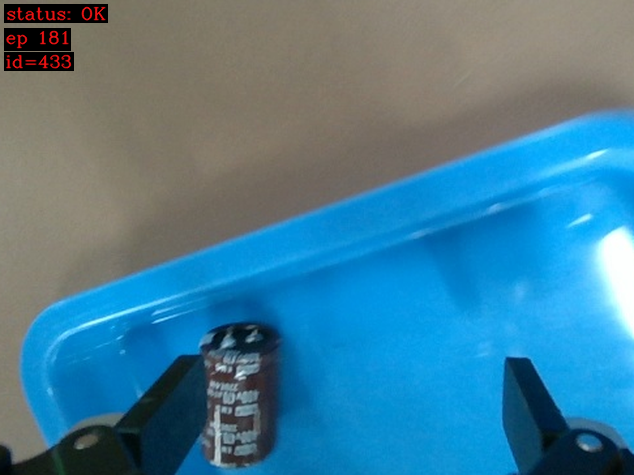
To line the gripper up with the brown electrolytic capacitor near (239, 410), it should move 0.043m left and 0.018m down.
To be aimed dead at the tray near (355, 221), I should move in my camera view up.
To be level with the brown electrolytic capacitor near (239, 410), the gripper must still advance 0.016m.
